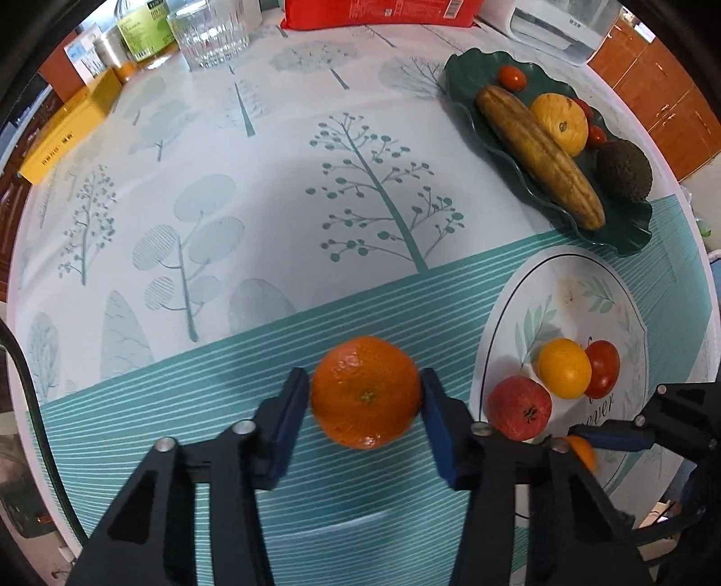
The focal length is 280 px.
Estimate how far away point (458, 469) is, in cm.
6.5
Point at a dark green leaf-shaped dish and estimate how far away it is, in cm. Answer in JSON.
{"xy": [462, 80], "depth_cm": 15.6}
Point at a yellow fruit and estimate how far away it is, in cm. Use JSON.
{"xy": [564, 365], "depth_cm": 11.1}
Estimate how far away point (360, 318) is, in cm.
13.5
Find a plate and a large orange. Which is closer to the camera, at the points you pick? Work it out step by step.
Plate: at (564, 291), depth ≈ 14.5 cm
Large orange: at (366, 383), depth ≈ 9.6 cm
Comparison: 9.6 < 14.5
Answer: large orange
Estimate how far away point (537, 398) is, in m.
0.106
